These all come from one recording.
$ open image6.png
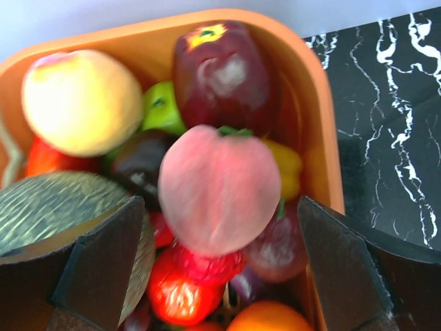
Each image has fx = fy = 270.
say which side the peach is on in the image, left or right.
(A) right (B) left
(B) left
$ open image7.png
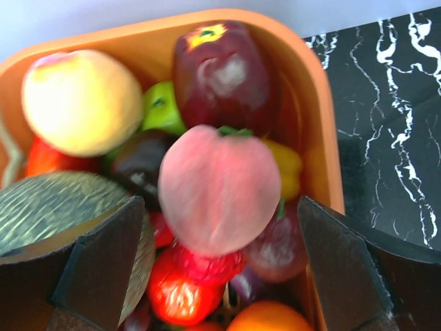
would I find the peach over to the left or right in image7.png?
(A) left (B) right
(A) left
